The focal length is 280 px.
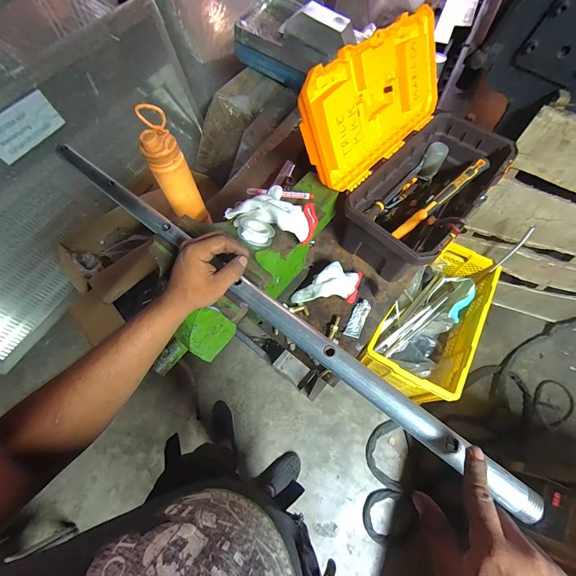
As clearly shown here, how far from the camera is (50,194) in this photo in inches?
45.76

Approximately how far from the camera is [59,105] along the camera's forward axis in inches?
45.49

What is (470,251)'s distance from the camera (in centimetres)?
122.0

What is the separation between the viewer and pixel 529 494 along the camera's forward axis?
0.906ft

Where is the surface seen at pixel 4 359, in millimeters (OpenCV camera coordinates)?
(-1201, 301, 1179)

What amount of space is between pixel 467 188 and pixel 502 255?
26.89 inches

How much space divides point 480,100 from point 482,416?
1369 millimetres

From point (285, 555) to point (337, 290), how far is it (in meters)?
0.434

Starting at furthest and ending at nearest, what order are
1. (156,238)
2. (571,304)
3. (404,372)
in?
(571,304), (404,372), (156,238)

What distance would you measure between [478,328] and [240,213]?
1025mm

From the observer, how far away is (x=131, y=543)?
22.1 cm

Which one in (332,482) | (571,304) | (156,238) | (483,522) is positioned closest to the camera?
(483,522)

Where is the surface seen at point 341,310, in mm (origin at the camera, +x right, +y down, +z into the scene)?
(122, 50, 632)

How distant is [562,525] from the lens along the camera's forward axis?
0.745m

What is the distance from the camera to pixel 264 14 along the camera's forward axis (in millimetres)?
1365

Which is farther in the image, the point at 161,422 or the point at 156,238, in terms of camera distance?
the point at 161,422

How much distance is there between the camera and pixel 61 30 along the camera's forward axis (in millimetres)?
1737

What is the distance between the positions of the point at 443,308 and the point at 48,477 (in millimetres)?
1284

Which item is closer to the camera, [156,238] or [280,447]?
[156,238]

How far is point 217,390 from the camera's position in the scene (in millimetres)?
1246

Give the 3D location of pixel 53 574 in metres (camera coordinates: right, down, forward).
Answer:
(-0.148, 0.181, 0.176)

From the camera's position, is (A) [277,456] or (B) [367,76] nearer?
(B) [367,76]

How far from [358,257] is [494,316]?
1147 millimetres
